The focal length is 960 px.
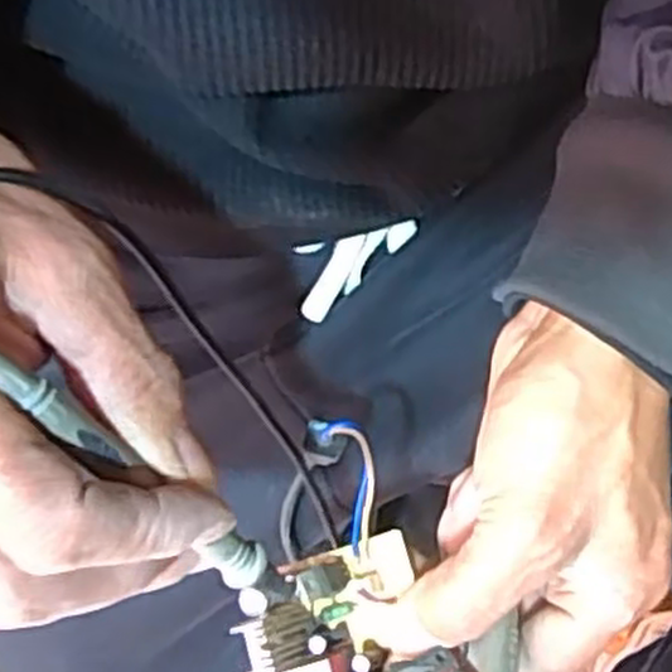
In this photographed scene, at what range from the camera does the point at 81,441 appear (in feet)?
0.788

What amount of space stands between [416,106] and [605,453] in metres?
0.137

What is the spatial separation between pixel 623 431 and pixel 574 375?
22mm

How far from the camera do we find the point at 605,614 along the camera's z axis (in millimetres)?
280

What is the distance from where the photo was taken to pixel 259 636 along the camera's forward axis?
0.289 metres

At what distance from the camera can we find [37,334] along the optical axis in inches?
9.69

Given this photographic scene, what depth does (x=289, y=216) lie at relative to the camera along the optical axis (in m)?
0.344

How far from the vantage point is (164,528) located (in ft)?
0.788

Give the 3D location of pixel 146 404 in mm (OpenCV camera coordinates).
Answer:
(-46, 18, 252)

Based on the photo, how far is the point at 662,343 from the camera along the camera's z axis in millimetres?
269

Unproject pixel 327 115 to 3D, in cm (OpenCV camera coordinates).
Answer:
(-0.1, -7.2, 33.4)

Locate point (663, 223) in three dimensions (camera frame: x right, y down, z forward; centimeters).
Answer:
(9.3, -3.2, 26.8)

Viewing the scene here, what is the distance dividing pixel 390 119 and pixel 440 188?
0.092 feet

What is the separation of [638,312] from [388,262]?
12.2 cm

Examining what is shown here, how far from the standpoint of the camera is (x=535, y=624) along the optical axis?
289mm

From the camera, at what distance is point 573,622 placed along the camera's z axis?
0.282m
